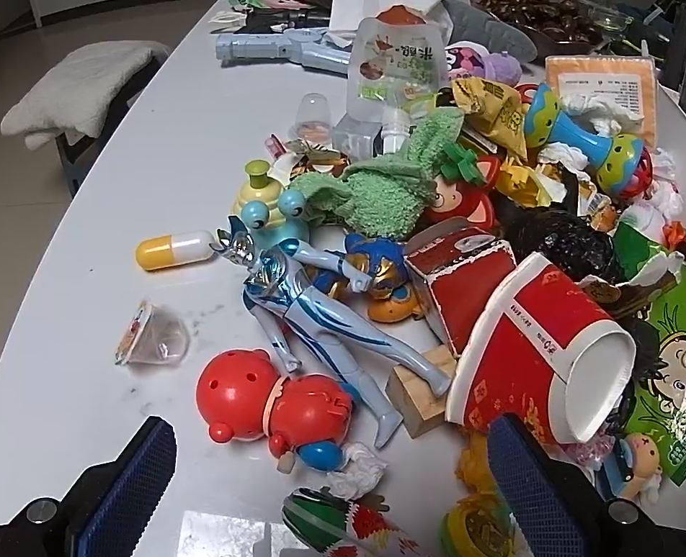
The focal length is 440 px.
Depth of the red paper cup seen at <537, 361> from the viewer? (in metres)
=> I'd estimate 0.168m.
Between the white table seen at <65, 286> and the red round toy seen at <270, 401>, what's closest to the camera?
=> The red round toy, I think.
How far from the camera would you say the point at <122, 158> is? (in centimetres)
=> The point at <122, 158> sits about 40.3cm away.
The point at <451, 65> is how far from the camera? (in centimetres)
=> It's about 32.8cm away.
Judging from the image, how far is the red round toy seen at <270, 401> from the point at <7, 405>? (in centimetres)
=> Estimated: 20.0cm.
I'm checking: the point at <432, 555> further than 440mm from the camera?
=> Nope.
